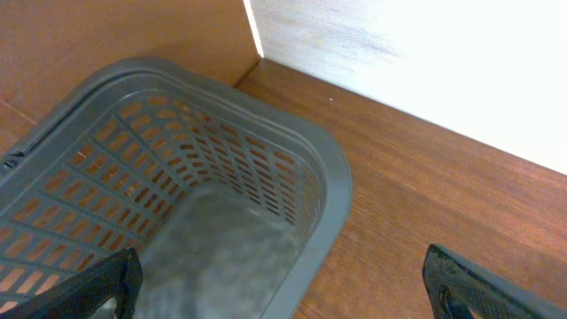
- distance from the surface at <275, 289> to the surface at <175, 88>: 0.315 metres.
- distance the surface at <473, 257> to the surface at <78, 229>: 0.562 metres.
- the surface at <78, 229> camera depth: 0.366 metres.
- the surface at <538, 35> / the surface at <138, 178> distance: 0.556 metres.
- the surface at <138, 178> depth estimate: 0.404 metres.
- closer one (the surface at <473, 257>, the surface at <175, 88>): The surface at <175, 88>.
- the surface at <275, 289> vs the surface at <332, 35> nearer: The surface at <275, 289>.
- the surface at <538, 35> z-depth: 0.357 metres.
